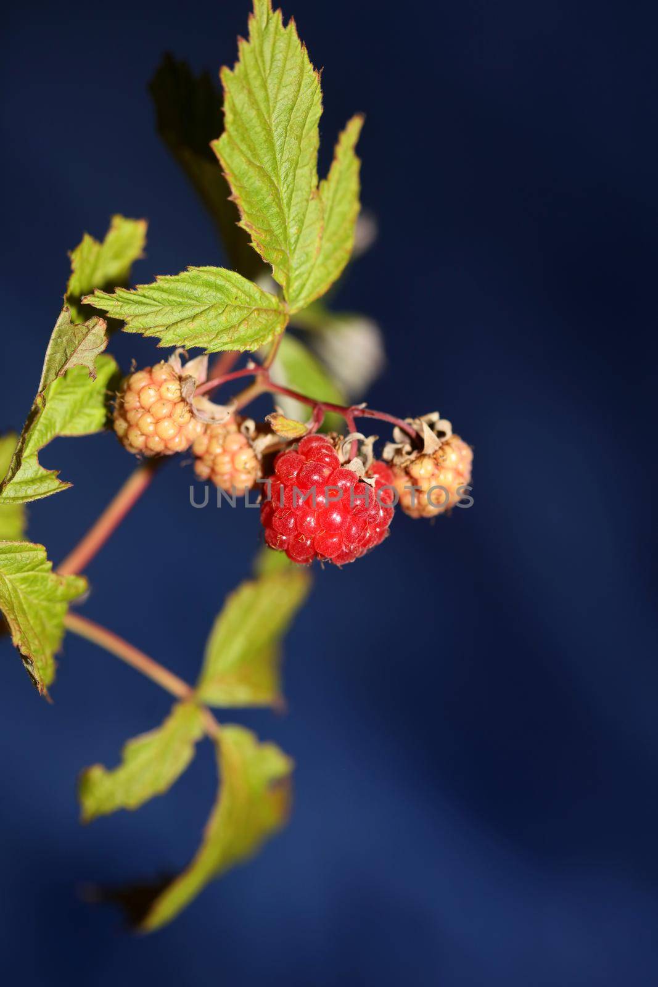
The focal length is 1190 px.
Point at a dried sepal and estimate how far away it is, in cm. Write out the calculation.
Position in the image: (424, 432)
Edge pixels: (383, 458), (449, 422)
Apparent span = √((449 - 383)² + (458 - 422)²) = 75 px
Actual span ≈ 1.0 cm
Distance = focal length × actual span / apparent span = 1190 × 1.0 / 75 = 15.9 cm
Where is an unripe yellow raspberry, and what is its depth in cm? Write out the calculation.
Position in the image: (155, 412)
Edge pixels: (142, 370), (167, 455)
Apparent span = √((167 - 142)² + (455 - 370)²) = 89 px
Actual span ≈ 1.1 cm
Distance = focal length × actual span / apparent span = 1190 × 1.1 / 89 = 14.7 cm
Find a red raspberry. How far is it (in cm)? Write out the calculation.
Position in the image: (325, 506)
Edge pixels: (269, 491), (390, 523)
Apparent span = √((390 - 269)² + (523 - 491)²) = 125 px
Actual span ≈ 1.6 cm
Distance = focal length × actual span / apparent span = 1190 × 1.6 / 125 = 15.2 cm
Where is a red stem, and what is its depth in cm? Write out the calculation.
Position in the image: (303, 398)
Edge pixels: (208, 380), (417, 433)
Apparent span = √((417 - 208)² + (433 - 380)²) = 216 px
Actual span ≈ 2.9 cm
Distance = focal length × actual span / apparent span = 1190 × 2.9 / 216 = 16.0 cm
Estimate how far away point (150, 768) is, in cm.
20.7
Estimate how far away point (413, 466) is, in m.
0.157
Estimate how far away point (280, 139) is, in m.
0.154
